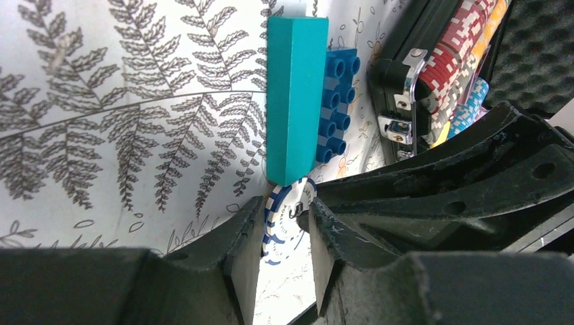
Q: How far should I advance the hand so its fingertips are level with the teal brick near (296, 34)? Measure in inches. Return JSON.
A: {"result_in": 1.1}
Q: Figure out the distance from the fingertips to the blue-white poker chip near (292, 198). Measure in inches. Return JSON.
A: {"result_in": 0.3}
